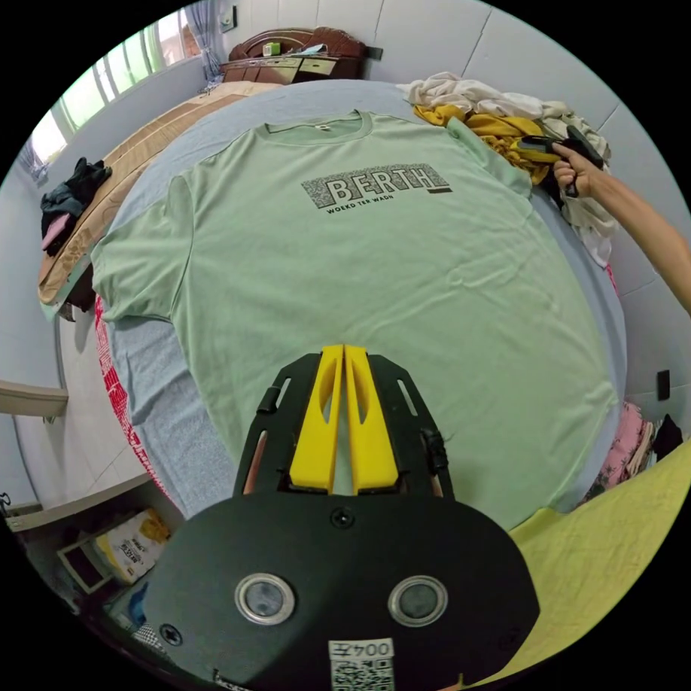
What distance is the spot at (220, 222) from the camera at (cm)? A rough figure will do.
19 cm

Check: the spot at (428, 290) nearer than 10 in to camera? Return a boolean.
True

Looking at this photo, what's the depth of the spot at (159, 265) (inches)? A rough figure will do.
7 in

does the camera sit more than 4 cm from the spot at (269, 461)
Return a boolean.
True

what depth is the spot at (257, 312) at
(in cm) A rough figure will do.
18 cm

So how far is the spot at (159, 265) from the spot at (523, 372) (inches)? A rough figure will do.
17 in

